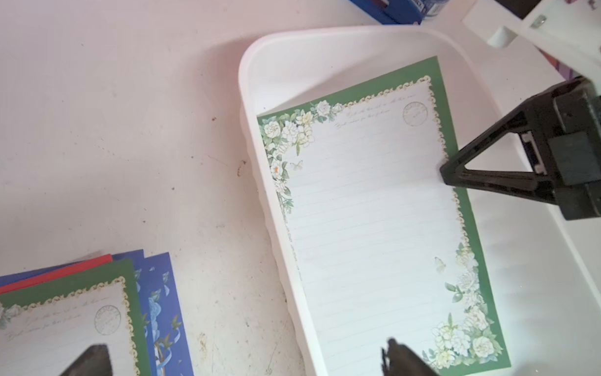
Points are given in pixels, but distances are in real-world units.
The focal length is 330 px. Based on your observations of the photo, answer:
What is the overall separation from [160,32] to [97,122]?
0.120 metres

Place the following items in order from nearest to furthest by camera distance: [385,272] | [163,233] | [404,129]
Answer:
[163,233] → [385,272] → [404,129]

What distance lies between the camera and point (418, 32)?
0.353 m

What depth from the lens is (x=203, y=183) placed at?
0.290 meters

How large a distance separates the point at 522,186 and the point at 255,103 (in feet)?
0.727

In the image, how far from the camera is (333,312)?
0.962 ft

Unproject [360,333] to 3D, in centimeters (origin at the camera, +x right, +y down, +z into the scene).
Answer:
(4.7, 11.5, 29.5)

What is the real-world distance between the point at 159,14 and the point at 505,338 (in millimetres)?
458

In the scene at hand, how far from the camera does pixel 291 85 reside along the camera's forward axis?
1.098 feet

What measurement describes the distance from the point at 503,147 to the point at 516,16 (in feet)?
0.309

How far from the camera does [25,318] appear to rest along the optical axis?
207 mm

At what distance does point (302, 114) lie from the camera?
1.129ft

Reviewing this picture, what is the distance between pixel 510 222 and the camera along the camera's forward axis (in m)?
0.340

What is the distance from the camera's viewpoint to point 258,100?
32.4 cm

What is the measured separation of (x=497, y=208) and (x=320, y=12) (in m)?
0.290

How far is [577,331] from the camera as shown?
31.3 centimetres

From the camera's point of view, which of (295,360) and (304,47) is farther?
(304,47)

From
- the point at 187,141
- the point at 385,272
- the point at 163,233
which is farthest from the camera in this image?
the point at 385,272

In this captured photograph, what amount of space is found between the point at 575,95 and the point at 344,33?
173 millimetres

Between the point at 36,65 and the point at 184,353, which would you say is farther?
the point at 36,65

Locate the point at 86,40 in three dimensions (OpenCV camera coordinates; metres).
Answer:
(-0.215, -0.139, 0.296)

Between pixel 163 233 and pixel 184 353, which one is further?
pixel 163 233

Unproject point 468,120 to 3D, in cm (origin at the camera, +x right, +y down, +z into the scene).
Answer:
(16.3, -6.4, 36.1)
